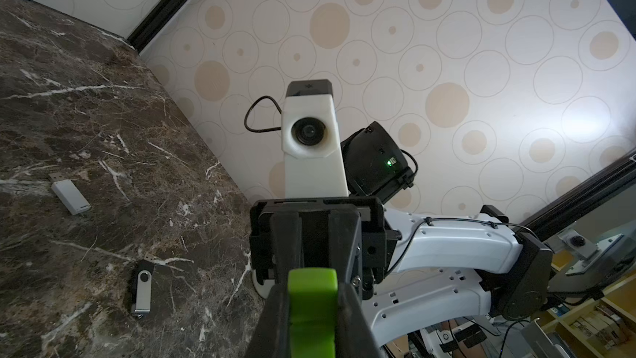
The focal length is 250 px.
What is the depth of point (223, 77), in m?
0.692
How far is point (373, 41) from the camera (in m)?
0.626
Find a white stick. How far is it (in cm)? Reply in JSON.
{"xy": [71, 197], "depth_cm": 29.0}
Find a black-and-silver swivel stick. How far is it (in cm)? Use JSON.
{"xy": [142, 292], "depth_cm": 28.8}
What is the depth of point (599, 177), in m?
0.580
